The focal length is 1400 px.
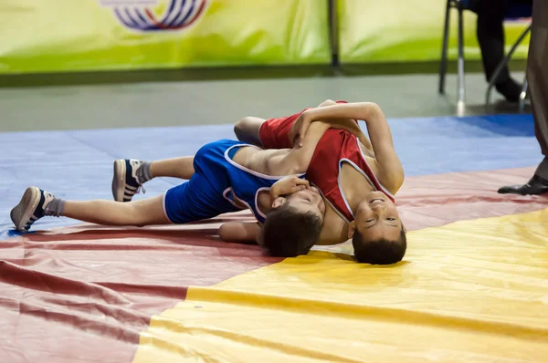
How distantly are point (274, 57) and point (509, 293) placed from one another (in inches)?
436

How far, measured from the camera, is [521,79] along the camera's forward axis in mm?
13750

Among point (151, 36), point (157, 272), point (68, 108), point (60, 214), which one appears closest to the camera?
point (157, 272)

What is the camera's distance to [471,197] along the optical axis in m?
6.57

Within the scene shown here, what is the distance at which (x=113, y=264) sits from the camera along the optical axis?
15.5 ft

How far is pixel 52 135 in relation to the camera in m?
9.23

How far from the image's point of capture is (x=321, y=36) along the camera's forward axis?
15219mm

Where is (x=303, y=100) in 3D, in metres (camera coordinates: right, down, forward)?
(0.25, -0.69, 11.91)

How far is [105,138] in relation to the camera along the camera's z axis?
29.9ft

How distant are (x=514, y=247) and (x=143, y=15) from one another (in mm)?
9464

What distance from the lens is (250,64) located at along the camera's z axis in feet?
50.0

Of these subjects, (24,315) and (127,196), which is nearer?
(24,315)

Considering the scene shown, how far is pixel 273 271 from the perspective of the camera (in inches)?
183

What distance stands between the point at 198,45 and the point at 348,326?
440 inches

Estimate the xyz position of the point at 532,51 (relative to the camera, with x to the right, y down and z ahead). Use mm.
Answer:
(1205, -608, 6535)

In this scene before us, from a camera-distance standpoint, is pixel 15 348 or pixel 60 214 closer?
pixel 15 348

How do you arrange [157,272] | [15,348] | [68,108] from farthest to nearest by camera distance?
1. [68,108]
2. [157,272]
3. [15,348]

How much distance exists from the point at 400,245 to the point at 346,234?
416mm

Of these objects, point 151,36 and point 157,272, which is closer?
point 157,272

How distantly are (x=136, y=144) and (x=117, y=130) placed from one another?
0.83 m

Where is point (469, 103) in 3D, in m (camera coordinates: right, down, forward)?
(1.67, -0.67, 11.95)

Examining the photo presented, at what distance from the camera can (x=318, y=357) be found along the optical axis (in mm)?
3477

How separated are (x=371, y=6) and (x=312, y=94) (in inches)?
105
